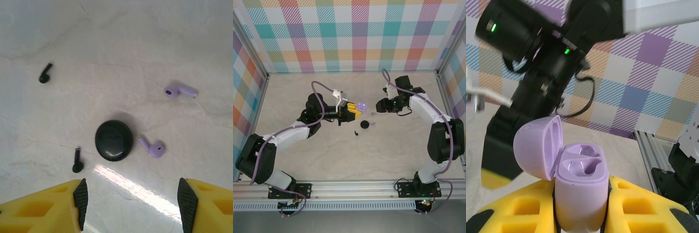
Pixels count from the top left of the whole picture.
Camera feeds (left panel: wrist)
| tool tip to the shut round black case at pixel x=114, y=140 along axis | 11.7 centimetres. |
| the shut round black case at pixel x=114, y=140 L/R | Left. |
